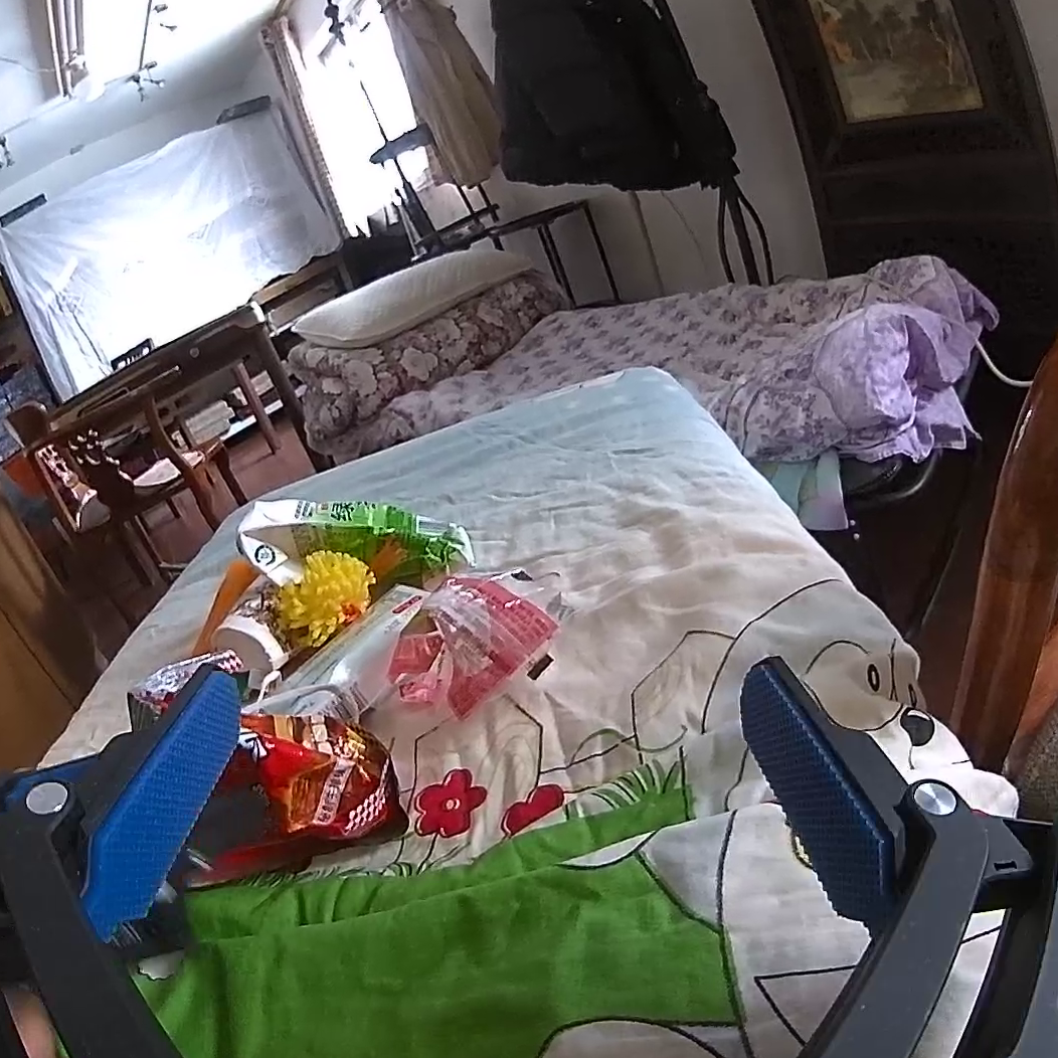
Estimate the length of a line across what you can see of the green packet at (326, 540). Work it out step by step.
Actual span ≈ 13.1 cm
Endpoints: (238, 544), (466, 534)
Span in pixels = √((466 − 238)² + (544 − 534)²) = 228 px
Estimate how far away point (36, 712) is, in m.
0.890
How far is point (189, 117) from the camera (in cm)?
307.9
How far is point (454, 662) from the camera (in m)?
0.230
